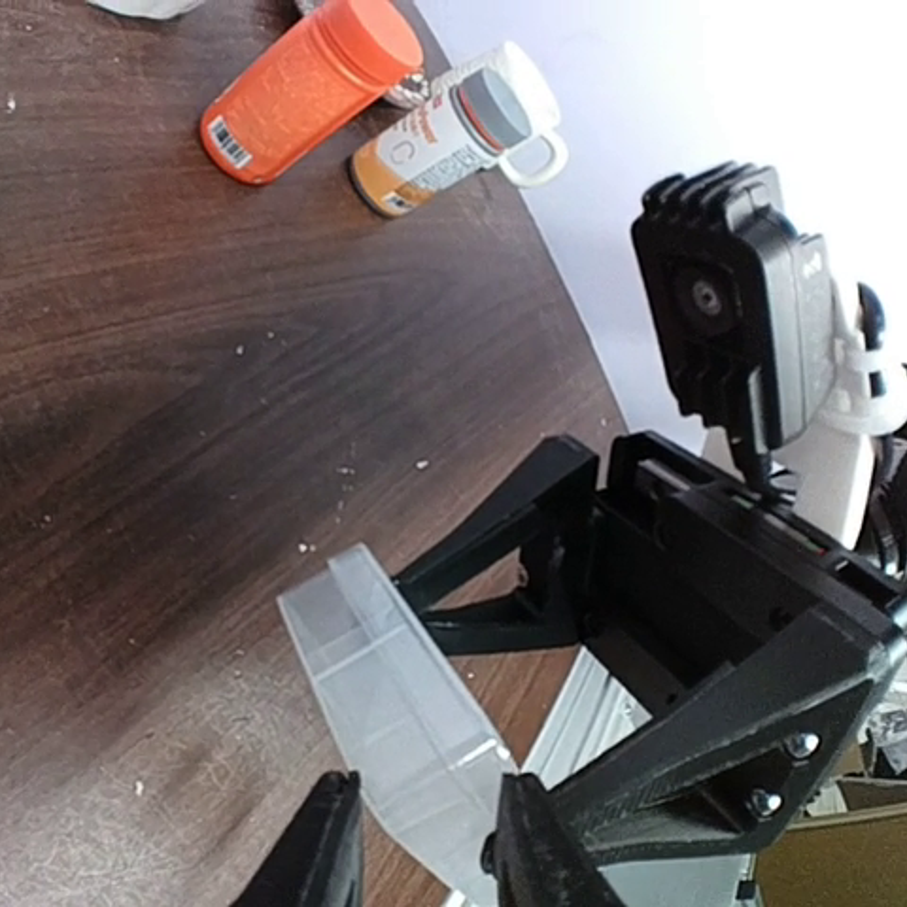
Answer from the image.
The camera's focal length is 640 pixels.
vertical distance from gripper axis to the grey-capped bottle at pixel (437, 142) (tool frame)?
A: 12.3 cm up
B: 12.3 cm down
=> A
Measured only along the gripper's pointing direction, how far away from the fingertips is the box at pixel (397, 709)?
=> 1.8 cm
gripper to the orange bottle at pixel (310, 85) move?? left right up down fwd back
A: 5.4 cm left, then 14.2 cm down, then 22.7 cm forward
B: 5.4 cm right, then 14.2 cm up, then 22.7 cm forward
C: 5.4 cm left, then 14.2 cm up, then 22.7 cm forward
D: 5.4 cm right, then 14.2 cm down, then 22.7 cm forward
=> C
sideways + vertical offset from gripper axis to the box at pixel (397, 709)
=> 0.6 cm left, then 0.3 cm up
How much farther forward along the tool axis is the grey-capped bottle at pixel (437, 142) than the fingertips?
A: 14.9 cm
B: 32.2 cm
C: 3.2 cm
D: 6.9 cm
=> B
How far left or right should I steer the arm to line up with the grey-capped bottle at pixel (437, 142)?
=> 0.3 cm right
